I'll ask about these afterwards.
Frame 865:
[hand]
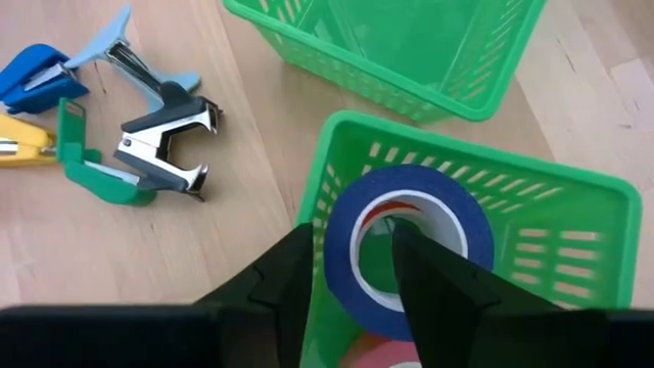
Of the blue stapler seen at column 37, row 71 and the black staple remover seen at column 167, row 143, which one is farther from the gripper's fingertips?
The blue stapler.
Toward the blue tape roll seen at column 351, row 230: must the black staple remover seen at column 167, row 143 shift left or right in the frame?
Right.
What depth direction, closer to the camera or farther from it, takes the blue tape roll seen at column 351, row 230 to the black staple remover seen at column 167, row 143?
Farther.
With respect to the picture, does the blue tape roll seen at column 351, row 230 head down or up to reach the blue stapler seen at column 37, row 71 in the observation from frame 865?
Up.
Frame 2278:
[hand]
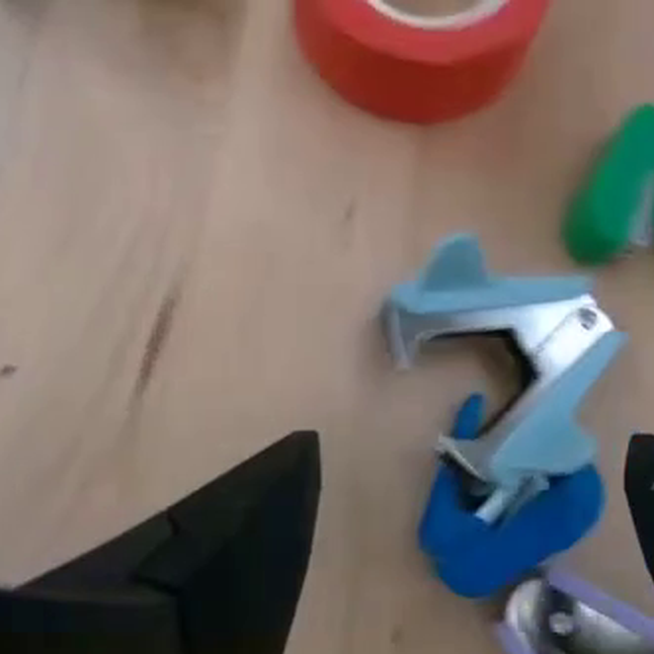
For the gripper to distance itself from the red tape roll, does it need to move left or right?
Right.
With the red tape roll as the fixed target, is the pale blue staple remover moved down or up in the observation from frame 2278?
Up.
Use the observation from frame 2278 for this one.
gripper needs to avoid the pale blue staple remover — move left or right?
Left.
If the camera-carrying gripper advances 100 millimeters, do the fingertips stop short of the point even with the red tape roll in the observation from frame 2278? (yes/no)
No.
